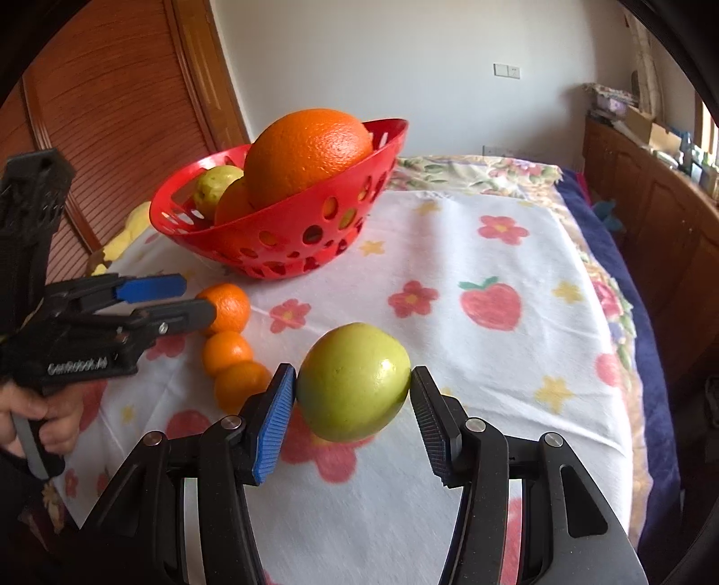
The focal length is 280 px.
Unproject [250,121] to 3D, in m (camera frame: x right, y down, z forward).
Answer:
(-0.815, -1.408, 1.769)

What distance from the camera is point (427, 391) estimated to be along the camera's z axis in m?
0.095

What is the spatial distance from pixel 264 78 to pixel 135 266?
1.942m

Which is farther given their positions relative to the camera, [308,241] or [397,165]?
[397,165]

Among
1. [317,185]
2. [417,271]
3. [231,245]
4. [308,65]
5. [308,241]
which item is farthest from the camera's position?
[308,65]

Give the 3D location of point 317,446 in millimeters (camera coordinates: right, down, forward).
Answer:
(-19, 80, 134)

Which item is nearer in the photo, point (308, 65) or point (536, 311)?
point (536, 311)

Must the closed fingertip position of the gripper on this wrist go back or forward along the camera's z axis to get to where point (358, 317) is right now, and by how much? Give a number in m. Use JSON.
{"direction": "forward", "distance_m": 0.063}

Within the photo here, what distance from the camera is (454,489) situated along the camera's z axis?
105mm

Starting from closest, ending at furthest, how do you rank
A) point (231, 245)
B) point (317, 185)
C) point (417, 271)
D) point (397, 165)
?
point (317, 185), point (231, 245), point (417, 271), point (397, 165)

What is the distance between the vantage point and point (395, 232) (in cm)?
25.5

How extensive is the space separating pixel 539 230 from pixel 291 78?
2.007 metres

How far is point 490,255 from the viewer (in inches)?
8.41

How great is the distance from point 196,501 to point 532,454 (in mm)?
173

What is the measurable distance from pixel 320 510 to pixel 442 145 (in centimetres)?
197.7

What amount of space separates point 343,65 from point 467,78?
794 mm

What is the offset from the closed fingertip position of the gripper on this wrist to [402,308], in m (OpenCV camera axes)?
(0.033, -0.029, 0.061)

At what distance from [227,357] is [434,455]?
0.131 metres

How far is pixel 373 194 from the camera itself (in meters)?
0.183

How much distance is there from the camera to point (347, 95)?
149.6cm

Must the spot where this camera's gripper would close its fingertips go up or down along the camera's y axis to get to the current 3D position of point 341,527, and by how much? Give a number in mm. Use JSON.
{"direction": "down", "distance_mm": 75}

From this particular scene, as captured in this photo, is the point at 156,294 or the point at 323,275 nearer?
the point at 156,294

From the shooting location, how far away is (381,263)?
0.229 meters

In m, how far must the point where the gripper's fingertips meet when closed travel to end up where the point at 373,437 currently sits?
0.039

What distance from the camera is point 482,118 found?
4.450 feet

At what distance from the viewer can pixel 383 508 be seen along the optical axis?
0.347ft

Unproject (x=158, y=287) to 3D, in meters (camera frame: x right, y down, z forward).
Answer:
(-0.149, -0.008, 0.175)
